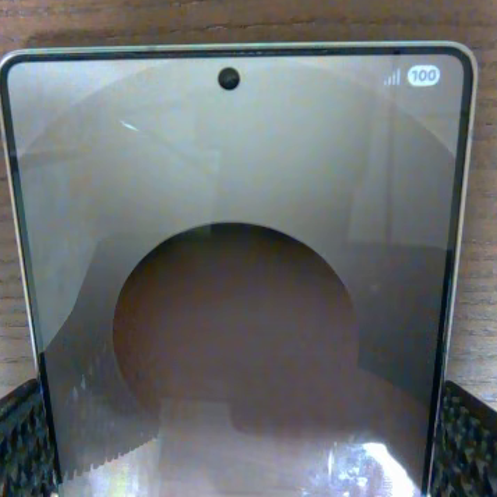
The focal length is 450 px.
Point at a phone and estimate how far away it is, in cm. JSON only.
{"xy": [240, 171], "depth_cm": 7.7}
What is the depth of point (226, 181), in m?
0.078
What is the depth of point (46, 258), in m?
0.082
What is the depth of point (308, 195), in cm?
7.8
